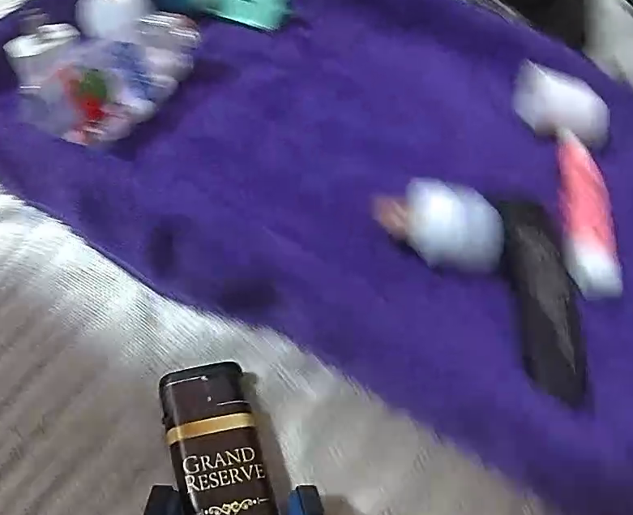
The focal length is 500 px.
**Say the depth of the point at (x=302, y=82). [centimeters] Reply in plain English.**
The point at (x=302, y=82) is at a depth of 22.5 centimeters.

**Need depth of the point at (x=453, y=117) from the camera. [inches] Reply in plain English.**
The depth of the point at (x=453, y=117) is 8.7 inches.

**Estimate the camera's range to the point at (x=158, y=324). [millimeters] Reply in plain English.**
The distance from the camera to the point at (x=158, y=324) is 145 millimeters.

